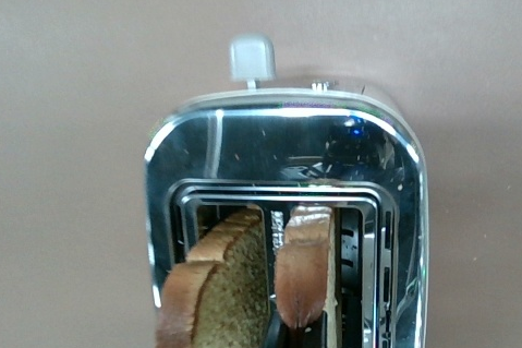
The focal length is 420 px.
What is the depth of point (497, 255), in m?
0.403
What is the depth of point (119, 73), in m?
0.396
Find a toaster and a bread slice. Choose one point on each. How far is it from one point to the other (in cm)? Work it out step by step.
Toaster: pixel (272, 148), depth ≈ 20.8 cm
Bread slice: pixel (215, 307), depth ≈ 20.8 cm
Gap across the image ≈ 8.3 cm
Depth gap = 20.8 - 20.8 = 0.0 cm
Straight-line distance = √(gap across the image² + depth gap²) = √(8.3² + 0.0²) = 8.3 cm
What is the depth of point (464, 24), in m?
0.355
